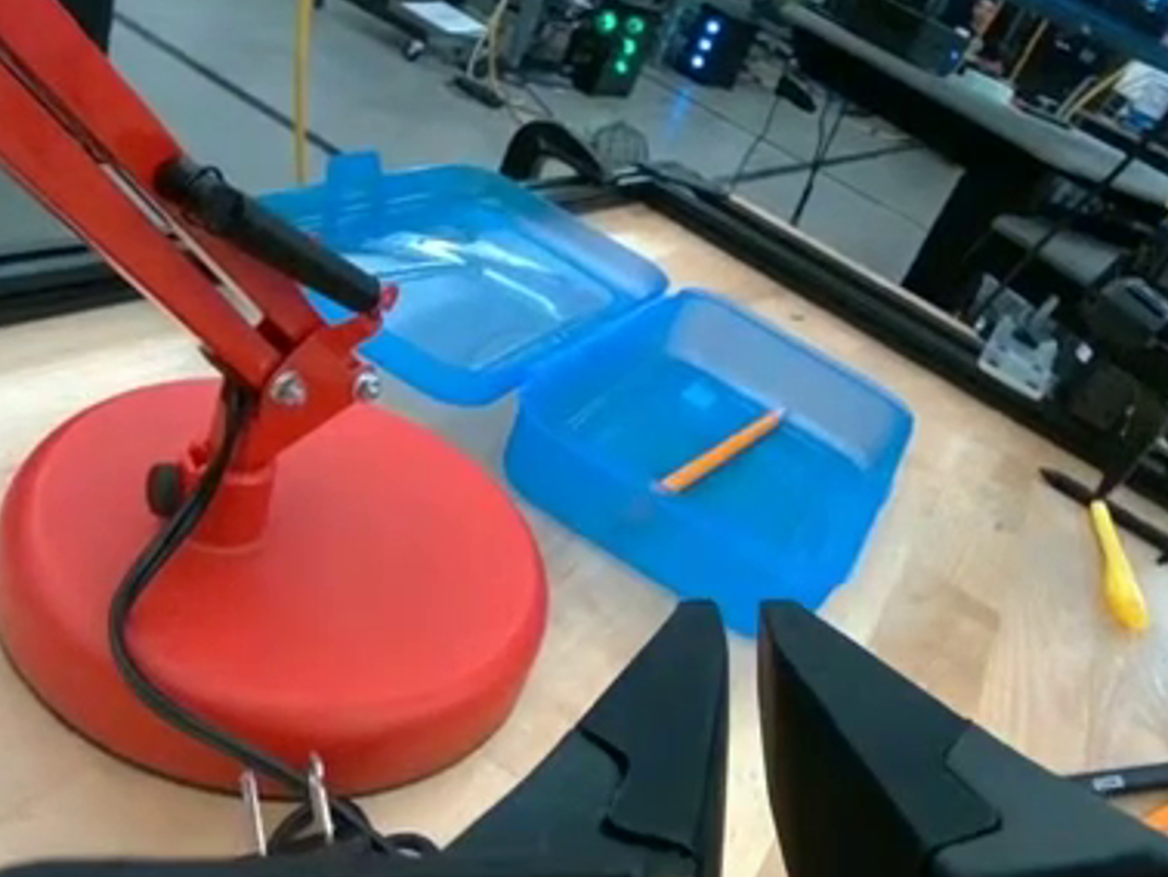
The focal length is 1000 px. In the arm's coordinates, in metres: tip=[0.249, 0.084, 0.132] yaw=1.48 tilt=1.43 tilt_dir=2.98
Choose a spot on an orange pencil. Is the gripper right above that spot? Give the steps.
Orange pencil: at (758, 430)
Spot straight below the gripper: below the image
Gap right in the image ≈ 0.108 m
Gap up in the image ≈ 0.350 m
Image right, in the arm's axes = (cos(yaw), sin(yaw)) = (cos(1.48), sin(1.48)) = (0.091, 0.996)
Image up, in the arm's axes = (-sin(yaw), cos(yaw)) = (-0.996, 0.091)
Move = gap right × image right + gap up × image up = 0.108 × (0.091, 0.996) + 0.350 × (-0.996, 0.091) = (-0.339, 0.139) m
New position = tip + move = (0.249, 0.084) + (-0.339, 0.139) = (-0.090, 0.223) m
Length of the move = √((-0.339)² + 0.139²) = 0.366 m
Lined up (within 0.02 m)? 0.366 ≥ 0.02, so no
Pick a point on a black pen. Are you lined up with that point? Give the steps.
Black pen: at (1157, 776)
Spot straight below the gripper: below the image
Gap right in the image ≈ 0.265 m
Gap up in the image ≈ 0.191 m
Image right, in the arm's axes = (cos(yaw), sin(yaw)) = (cos(1.48), sin(1.48)) = (0.091, 0.996)
Image up, in the arm's axes = (-sin(yaw), cos(yaw)) = (-0.996, 0.091)
Move = gap right × image right + gap up × image up = 0.265 × (0.091, 0.996) + 0.191 × (-0.996, 0.091) = (-0.166, 0.281) m
New position = tip + move = (0.249, 0.084) + (-0.166, 0.281) = (0.083, 0.365) m
Length of the move = √((-0.166)² + 0.281²) = 0.326 m
Lined up (within 0.02 m)? 0.326 ≥ 0.02, so no
